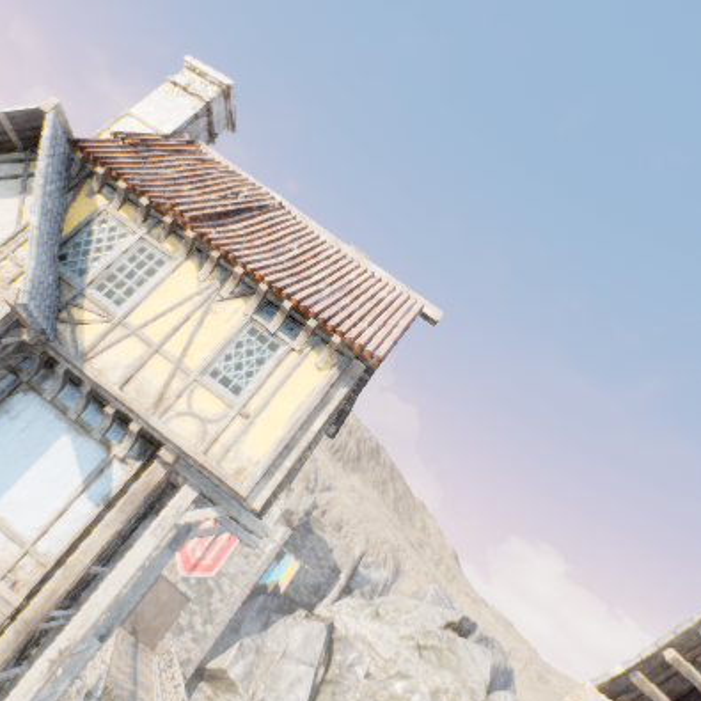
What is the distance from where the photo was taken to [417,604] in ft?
157

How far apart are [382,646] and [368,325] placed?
38803 millimetres

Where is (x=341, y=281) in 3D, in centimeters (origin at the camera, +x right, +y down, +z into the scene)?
(-21, -145, 1173)

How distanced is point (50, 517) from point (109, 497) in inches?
33.9

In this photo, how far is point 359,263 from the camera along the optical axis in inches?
504

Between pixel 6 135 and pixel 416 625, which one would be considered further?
pixel 416 625

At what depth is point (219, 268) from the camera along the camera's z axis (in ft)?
32.4

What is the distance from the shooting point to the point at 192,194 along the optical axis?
36.1 ft

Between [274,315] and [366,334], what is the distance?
1638mm

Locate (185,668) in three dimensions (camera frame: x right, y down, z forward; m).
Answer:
(-11.25, 21.39, 38.28)

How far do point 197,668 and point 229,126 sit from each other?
3774 cm

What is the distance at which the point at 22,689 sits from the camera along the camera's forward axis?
7.39m

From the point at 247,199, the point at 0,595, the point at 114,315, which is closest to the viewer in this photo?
the point at 0,595

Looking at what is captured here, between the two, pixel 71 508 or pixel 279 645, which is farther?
pixel 279 645

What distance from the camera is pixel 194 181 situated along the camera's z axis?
1146 centimetres

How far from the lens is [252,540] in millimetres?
11261

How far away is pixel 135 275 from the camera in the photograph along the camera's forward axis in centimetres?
951

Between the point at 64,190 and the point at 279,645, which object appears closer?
the point at 64,190

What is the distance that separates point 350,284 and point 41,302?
582 centimetres

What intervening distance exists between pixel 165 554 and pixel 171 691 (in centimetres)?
2327

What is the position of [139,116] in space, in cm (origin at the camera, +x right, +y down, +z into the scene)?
(-498, -551, 1301)

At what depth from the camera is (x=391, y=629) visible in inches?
1686

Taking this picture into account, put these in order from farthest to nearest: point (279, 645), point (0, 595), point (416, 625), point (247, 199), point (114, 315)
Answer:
1. point (416, 625)
2. point (279, 645)
3. point (247, 199)
4. point (114, 315)
5. point (0, 595)
